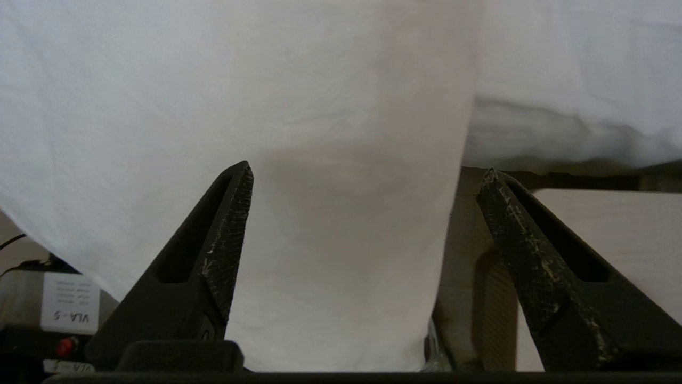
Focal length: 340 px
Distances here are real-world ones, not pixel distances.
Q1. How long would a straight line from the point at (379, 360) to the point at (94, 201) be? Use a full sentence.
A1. distance from the point at (379, 360) to the point at (94, 201) is roughly 183 mm

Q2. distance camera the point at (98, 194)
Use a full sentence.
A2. The depth of the point at (98, 194) is 184 mm.

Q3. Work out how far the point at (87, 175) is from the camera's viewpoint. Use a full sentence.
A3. The estimated depth of the point at (87, 175) from the camera is 183 mm.

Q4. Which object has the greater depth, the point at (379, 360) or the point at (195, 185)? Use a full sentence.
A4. Depth comparison of the point at (379, 360) and the point at (195, 185): the farther is the point at (379, 360).

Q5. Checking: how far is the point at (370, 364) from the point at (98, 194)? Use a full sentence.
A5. The point at (370, 364) and the point at (98, 194) are 179 mm apart.

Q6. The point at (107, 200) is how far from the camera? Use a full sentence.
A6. In this image, the depth of the point at (107, 200) is roughly 183 mm.

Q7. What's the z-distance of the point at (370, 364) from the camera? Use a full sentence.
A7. From the look of it, the point at (370, 364) is 196 mm from the camera.

